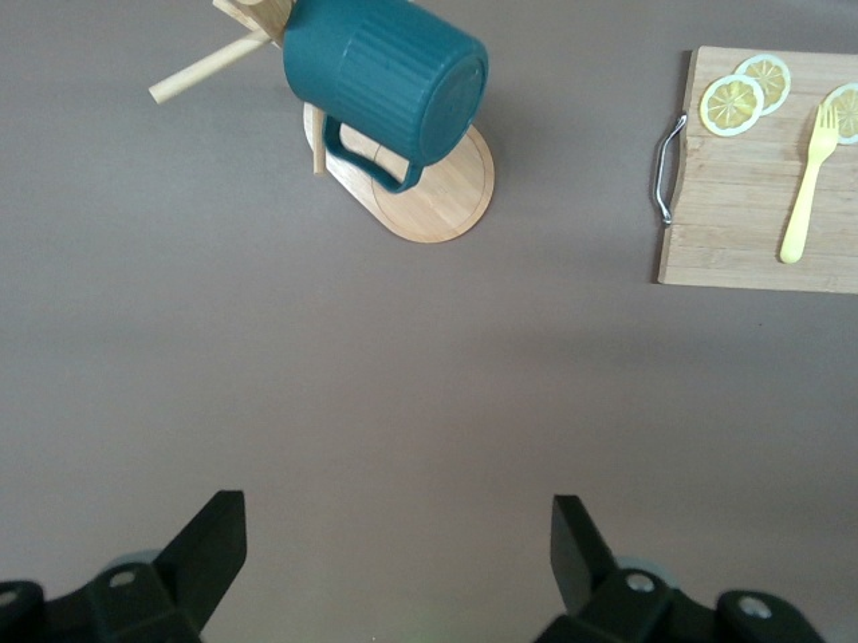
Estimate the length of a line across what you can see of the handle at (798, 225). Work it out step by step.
Actual span ≈ 10.3 cm
Edges: (788, 262), (816, 163)
Span in pixels = √((816 - 788)² + (262 - 163)²) = 103 px
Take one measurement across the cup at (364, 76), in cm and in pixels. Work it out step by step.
Actual span ≈ 11.8 cm
Edges: (286, 33), (464, 132)
Span in pixels = √((464 - 286)² + (132 - 33)²) = 204 px
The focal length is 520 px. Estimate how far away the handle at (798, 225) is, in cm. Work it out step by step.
Distance from the camera = focal length × actual span / span in pixels = 520 × 10.3 / 103 = 52.0 cm
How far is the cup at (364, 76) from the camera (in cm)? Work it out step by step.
Distance from the camera = focal length × actual span / span in pixels = 520 × 11.8 / 204 = 30.1 cm
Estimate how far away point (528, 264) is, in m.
0.575
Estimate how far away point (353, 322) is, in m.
0.589
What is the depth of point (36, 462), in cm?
62.3
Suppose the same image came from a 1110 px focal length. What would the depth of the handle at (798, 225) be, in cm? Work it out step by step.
Distance from the camera = focal length × actual span / span in pixels = 1110 × 10.3 / 103 = 111.0 cm
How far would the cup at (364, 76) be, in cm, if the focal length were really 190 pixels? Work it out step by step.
Distance from the camera = focal length × actual span / span in pixels = 190 × 11.8 / 204 = 11.0 cm
